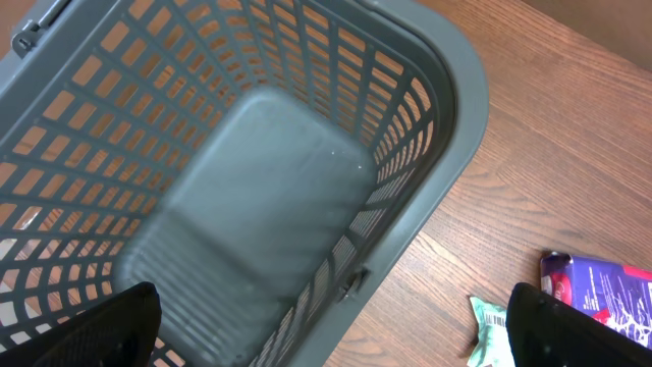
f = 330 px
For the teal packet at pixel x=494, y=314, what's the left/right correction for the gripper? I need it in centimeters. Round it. 5 cm to the right
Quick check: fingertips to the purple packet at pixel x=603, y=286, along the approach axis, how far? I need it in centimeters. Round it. 22 cm
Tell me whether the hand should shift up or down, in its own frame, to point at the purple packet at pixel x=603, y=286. down
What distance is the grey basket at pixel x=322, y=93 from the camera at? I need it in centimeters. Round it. 40 cm
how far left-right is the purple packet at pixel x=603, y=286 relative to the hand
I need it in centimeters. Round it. 32 cm to the right
